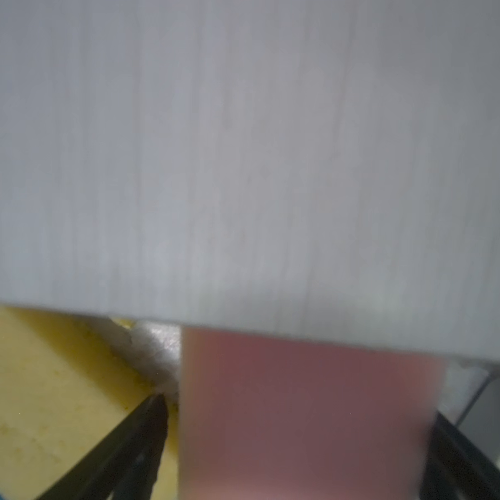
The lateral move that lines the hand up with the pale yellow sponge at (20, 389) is 4.2 inches to the left.
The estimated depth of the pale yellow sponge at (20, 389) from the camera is 4.4 inches.
